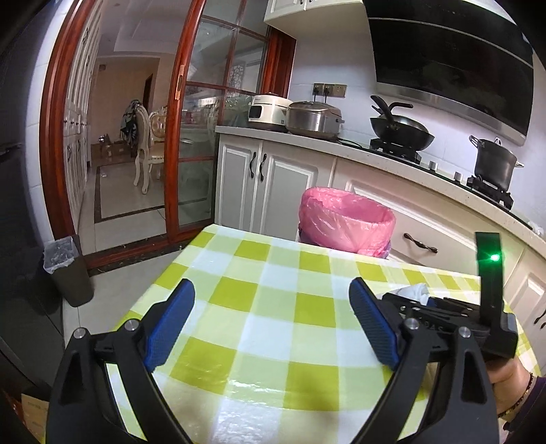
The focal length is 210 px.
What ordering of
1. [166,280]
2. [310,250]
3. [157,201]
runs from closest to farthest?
[166,280] < [310,250] < [157,201]

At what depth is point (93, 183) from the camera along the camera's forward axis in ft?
7.411

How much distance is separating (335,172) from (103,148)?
200.14 inches

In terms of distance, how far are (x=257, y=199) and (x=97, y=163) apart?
453.9 centimetres

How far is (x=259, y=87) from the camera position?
53.06 inches

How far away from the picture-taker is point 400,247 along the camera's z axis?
1.939 feet

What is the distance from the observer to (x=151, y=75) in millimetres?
3375

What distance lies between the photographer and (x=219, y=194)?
1.276m

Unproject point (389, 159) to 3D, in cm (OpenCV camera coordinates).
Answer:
(34.8, -19.3, 53.4)

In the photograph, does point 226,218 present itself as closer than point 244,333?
No

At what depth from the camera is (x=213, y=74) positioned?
1.070m

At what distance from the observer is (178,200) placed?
4.273ft

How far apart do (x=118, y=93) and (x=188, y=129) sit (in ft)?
13.542

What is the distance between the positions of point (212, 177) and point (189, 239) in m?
0.479

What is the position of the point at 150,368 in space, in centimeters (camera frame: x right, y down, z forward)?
(-4.4, 5.2, 5.3)

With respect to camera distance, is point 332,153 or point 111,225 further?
point 111,225

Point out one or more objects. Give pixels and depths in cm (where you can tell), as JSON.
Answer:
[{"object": "pink-bagged bin", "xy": [344, 219], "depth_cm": 40.1}, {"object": "wood-framed glass door", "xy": [190, 136]}, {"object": "dark bin", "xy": [68, 269]}, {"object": "tissue", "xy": [414, 291]}, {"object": "wok", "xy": [400, 130], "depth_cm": 63.2}, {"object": "cloth", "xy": [273, 307], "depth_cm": 26.2}]

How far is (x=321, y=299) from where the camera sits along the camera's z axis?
0.937 feet
